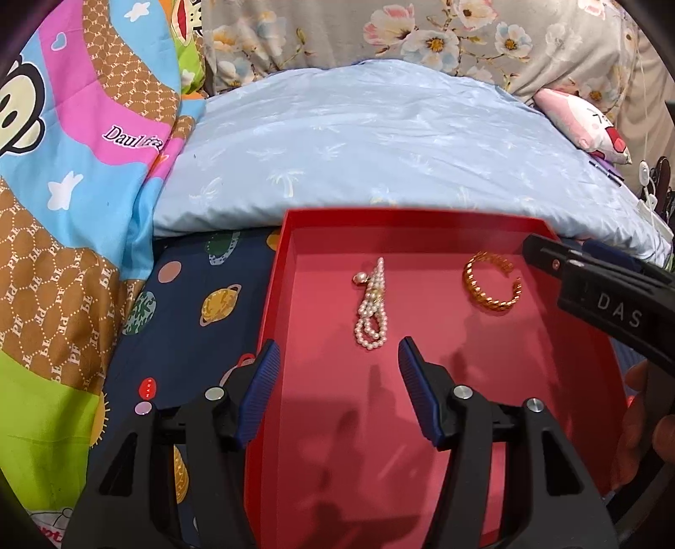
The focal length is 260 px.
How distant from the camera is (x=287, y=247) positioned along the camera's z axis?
0.612 ft

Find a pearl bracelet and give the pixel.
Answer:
(371,308)

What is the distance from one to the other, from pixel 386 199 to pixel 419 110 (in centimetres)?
35.0

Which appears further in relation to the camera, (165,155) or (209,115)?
(209,115)

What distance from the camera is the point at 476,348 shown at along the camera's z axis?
0.544ft

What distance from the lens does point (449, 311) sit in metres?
0.187

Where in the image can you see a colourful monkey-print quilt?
(63,168)

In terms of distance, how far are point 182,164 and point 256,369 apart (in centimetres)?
32.5

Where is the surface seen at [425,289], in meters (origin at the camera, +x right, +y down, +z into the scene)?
(0.070, 0.012, 0.200)

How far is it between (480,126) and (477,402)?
21.35 inches

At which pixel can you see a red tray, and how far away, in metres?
[278, 270], 0.162 metres

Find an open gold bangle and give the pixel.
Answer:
(491, 287)

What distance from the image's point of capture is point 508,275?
0.204 meters

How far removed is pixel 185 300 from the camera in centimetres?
20.3

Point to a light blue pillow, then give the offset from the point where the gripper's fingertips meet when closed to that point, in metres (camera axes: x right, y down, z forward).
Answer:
[379, 148], offset (0.053, -0.192, 0.162)

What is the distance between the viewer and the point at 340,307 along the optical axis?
0.192m

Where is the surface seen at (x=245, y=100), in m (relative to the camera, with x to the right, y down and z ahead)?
(-0.223, -0.422, 0.499)

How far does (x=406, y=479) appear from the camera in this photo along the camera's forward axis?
0.371 feet

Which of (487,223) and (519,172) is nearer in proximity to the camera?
(487,223)

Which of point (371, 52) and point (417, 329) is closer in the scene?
point (417, 329)

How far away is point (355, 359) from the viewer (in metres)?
0.166

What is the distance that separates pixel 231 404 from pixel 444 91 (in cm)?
86.7
